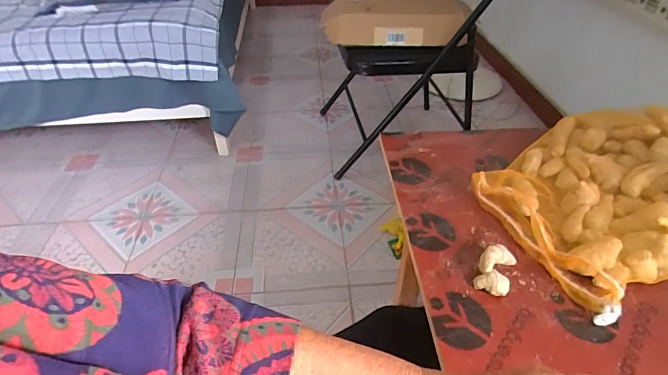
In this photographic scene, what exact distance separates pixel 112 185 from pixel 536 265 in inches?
53.86

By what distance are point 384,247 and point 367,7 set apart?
2.747 ft

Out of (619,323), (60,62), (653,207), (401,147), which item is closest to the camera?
(619,323)

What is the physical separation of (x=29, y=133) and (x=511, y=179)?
5.697 ft

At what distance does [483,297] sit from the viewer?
1.557ft

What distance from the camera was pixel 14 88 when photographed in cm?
121.9

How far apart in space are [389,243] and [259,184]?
19.25 inches

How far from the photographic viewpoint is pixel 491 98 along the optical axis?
2.026 meters

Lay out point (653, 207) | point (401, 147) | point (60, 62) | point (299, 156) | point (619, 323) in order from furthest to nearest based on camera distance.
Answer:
point (299, 156), point (60, 62), point (401, 147), point (653, 207), point (619, 323)

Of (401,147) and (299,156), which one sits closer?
(401,147)

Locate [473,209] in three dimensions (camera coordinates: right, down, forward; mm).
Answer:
(211, 34, 593)

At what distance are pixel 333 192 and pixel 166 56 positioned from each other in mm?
665

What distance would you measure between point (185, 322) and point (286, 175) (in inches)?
45.54

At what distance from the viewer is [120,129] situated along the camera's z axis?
1.594 meters

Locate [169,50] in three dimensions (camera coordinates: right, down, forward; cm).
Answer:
(-48.8, -40.7, 116.5)

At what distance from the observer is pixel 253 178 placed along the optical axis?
136.4 cm

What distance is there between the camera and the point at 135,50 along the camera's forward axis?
1168 millimetres

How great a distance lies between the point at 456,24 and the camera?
129.7cm

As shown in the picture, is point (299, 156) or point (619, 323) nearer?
point (619, 323)

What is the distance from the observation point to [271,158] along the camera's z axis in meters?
1.501

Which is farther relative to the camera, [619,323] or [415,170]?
[415,170]

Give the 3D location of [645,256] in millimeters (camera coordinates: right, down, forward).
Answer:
(377, 84, 475)

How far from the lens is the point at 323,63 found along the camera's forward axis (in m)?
2.342
